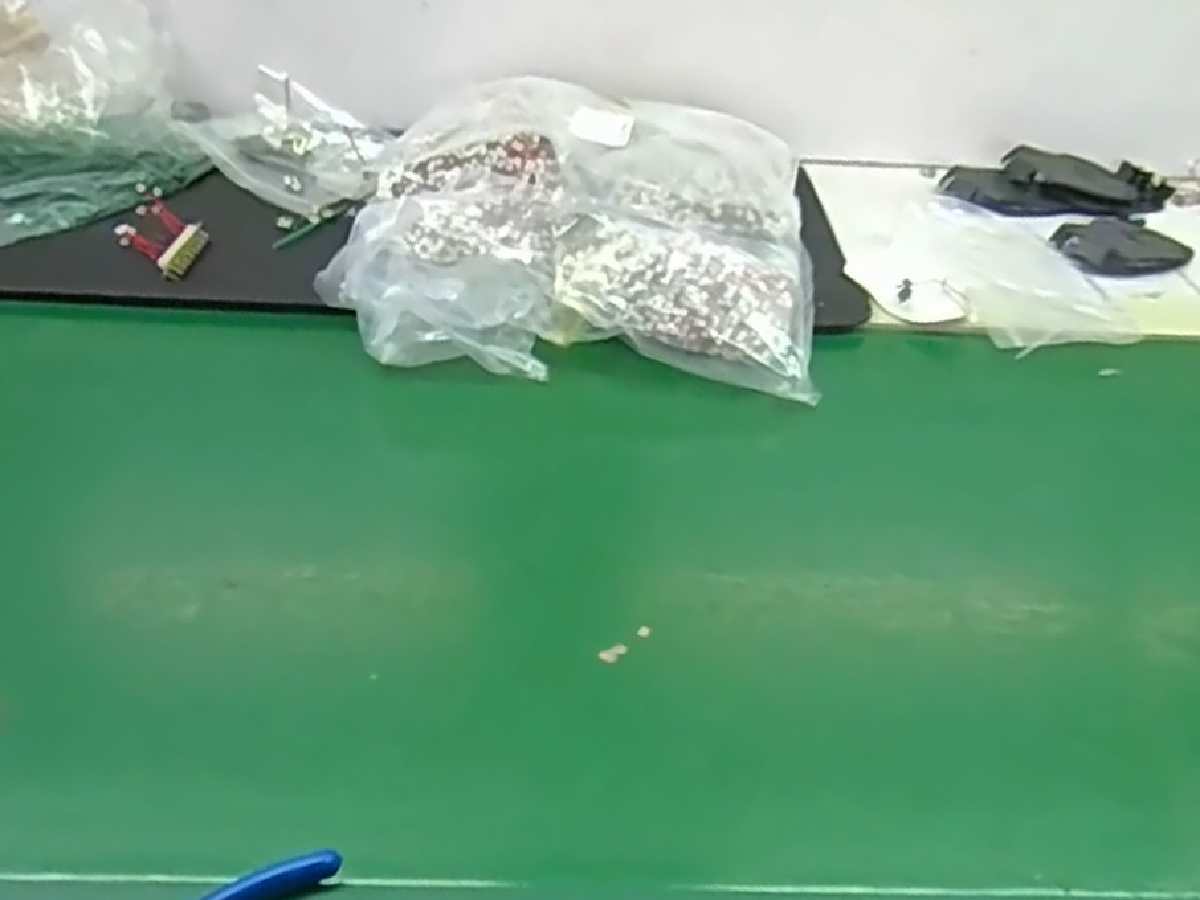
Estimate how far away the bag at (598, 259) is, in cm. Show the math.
Endpoints: (315, 277), (812, 319)
Real size ≈ 34.6 cm
Size in the image = √((812 − 315)² + (319 − 277)²) = 499 px
Focal length ≈ 990 px
Distance from the camera = focal length × real size ÷ size in the image = 990 × 34.6 ÷ 499 = 68.6 cm
